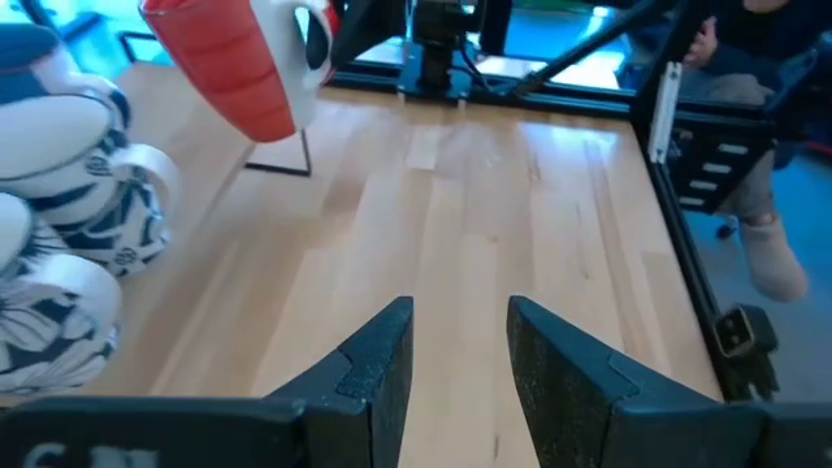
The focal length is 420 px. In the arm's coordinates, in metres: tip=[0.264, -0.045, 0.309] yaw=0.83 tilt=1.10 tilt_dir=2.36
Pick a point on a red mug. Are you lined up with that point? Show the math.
Red mug: pixel (232, 39)
Going straight down, the gripper lands: below the image
Gap right in the image: about -0.126 m
Gap up in the image: about 0.206 m
Image right, in the arm's axes = (cos(yaw), sin(yaw)) = (cos(0.83), sin(0.83)) = (0.675, 0.738)
Image up, in the arm's axes = (-sin(yaw), cos(yaw)) = (-0.738, 0.675)
Move = gap right * image right + gap up * image up = -0.126 * (0.675, 0.738) + 0.206 * (-0.738, 0.675) = (-0.237, 0.046) m
New position = tip + move = (0.264, -0.045) + (-0.237, 0.046) = (0.027, 0.001) m
Length of the move = sqrt((-0.237)^2 + 0.046^2) = 0.241 m
Lined up (within 0.02 m)? 0.241 >= 0.02, so no
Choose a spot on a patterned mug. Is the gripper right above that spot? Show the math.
Patterned mug: pixel (59, 290)
Going straight down, the gripper lands: below the image
Gap right in the image: about -0.183 m
Gap up in the image: about 0.061 m
Image right, in the arm's axes = (cos(yaw), sin(yaw)) = (cos(0.83), sin(0.83)) = (0.675, 0.738)
Image up, in the arm's axes = (-sin(yaw), cos(yaw)) = (-0.738, 0.675)
Move = gap right * image right + gap up * image up = -0.183 * (0.675, 0.738) + 0.061 * (-0.738, 0.675) = (-0.169, -0.094) m
New position = tip + move = (0.264, -0.045) + (-0.169, -0.094) = (0.095, -0.139) m
Length of the move = sqrt((-0.169)^2 + (-0.094)^2) = 0.193 m
Lined up (within 0.02 m)? 0.193 >= 0.02, so no
